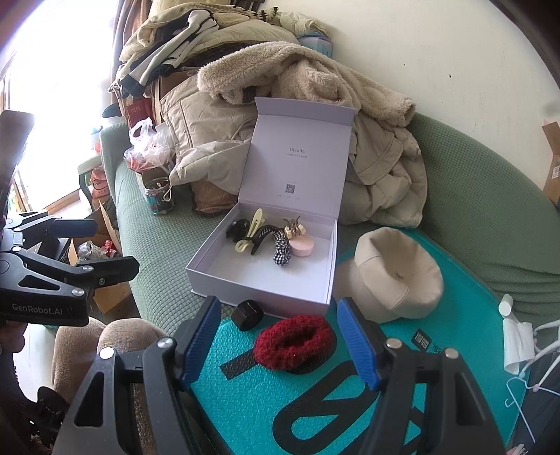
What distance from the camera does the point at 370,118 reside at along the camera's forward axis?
0.51 metres

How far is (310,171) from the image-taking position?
449 millimetres

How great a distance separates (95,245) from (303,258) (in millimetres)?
872

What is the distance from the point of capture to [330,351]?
11.20 inches

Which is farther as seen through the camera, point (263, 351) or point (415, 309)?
point (415, 309)

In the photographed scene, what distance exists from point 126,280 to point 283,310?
0.23 metres

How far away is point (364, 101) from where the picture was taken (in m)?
0.49

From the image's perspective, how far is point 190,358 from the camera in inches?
2.64

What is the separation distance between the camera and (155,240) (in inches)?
17.25

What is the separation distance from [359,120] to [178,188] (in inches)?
23.09

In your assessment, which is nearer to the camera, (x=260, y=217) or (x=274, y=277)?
(x=274, y=277)

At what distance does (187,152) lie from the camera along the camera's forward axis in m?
0.45

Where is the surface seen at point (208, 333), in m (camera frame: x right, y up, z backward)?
(-0.032, -0.042, -0.088)

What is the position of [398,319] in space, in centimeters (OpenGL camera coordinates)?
(21.7, -14.0, -32.6)

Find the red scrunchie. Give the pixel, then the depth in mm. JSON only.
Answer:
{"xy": [294, 341], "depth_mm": 255}

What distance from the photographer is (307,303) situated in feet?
0.94

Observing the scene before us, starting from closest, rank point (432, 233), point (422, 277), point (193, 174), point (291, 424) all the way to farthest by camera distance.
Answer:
point (291, 424) < point (422, 277) < point (193, 174) < point (432, 233)

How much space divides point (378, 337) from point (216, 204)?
1.675 feet
